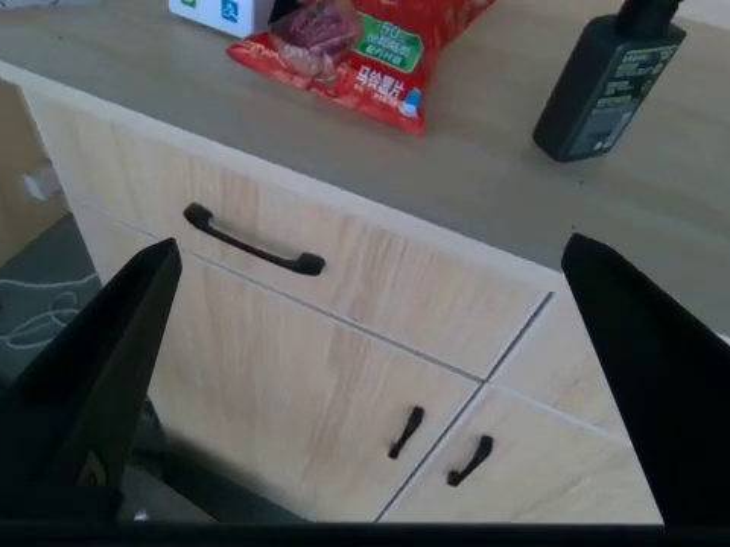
* **deeper of point <210, 239> and point <440, 280>:** Point <210, 239>
* **depth reading for point <533, 257>:** 336 mm
* **3D distance between point <449, 500> and point <712, 104>:** 579 mm
